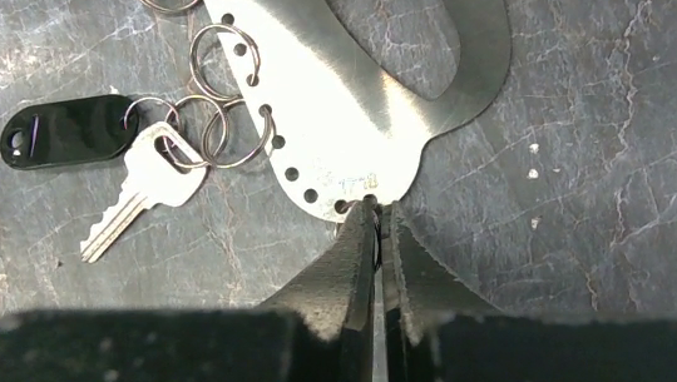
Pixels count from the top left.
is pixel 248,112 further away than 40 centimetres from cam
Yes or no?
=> No
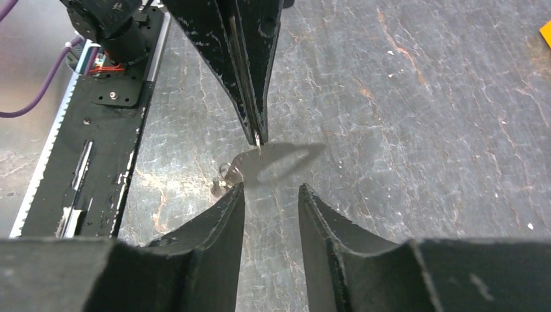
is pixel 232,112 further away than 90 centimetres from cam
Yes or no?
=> No
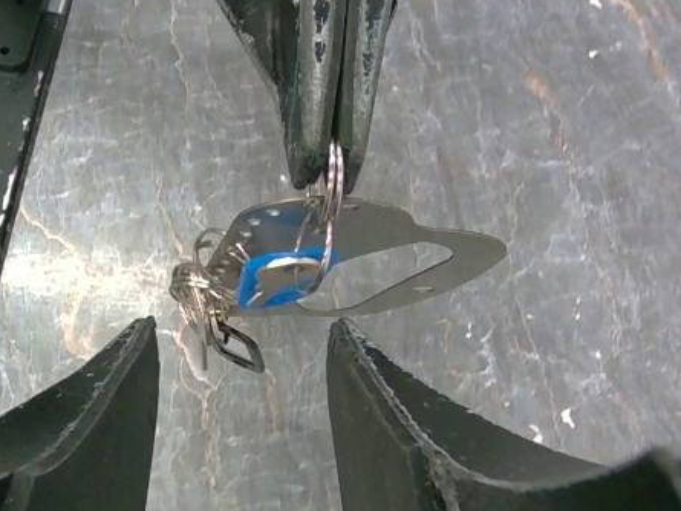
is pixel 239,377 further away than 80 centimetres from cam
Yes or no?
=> No
